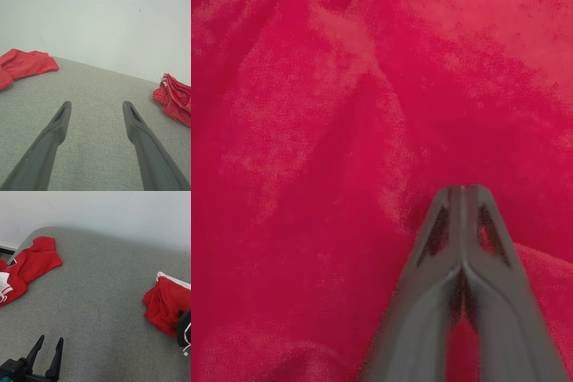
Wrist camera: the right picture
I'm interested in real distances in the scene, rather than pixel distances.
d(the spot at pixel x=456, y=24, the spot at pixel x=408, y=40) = 1.7 cm.
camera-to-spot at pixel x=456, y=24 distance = 14.5 cm.
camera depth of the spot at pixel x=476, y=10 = 14.6 cm.
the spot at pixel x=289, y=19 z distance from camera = 16.4 cm.
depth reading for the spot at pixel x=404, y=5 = 15.4 cm.
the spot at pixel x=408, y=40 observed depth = 15.0 cm.
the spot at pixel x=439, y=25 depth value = 14.7 cm.
